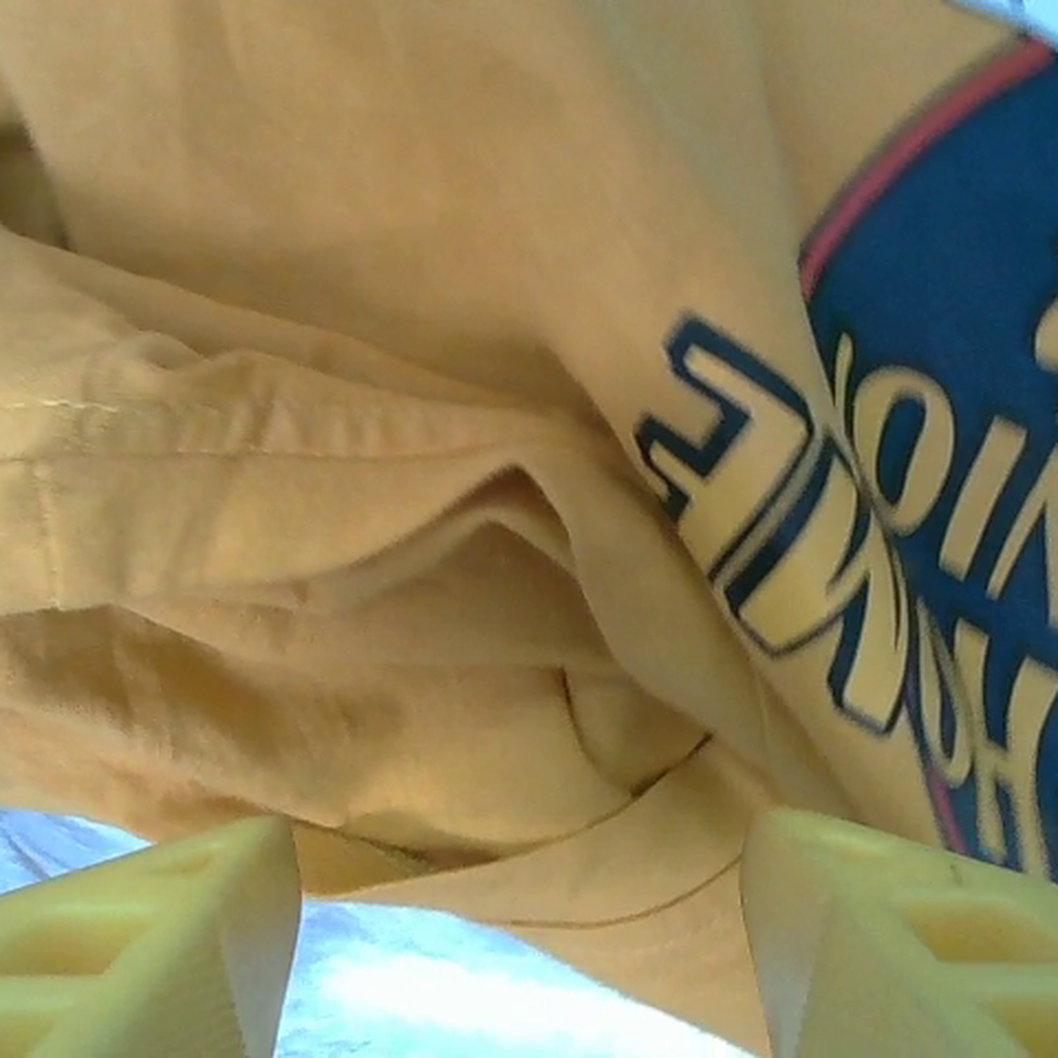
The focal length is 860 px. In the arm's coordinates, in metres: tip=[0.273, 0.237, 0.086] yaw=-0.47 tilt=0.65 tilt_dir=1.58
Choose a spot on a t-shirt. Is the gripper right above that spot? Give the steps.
T-shirt: pixel (355, 331)
Going straight down, the gripper lands at: (598, 798)
Gap right in the image ≈ -0.027 m
Gap up in the image ≈ 0.067 m
Image right, in the arm's axes = (cos(yaw), sin(yaw)) = (cos(-0.47), sin(-0.47)) = (0.892, -0.453)
Image up, in the arm's axes = (-sin(yaw), cos(yaw)) = (0.453, 0.892)
Move = gap right · image right + gap up · image up = -0.027 · (0.892, -0.453) + 0.067 · (0.453, 0.892) = (0.006, 0.072) m
Target = tip + move = (0.273, 0.237) + (0.006, 0.072) = (0.279, 0.309) m
Length of the move = √(0.006² + 0.072²) = 0.072 m
Lined up (within 0.02 m)? 0.072 ≥ 0.02, so no
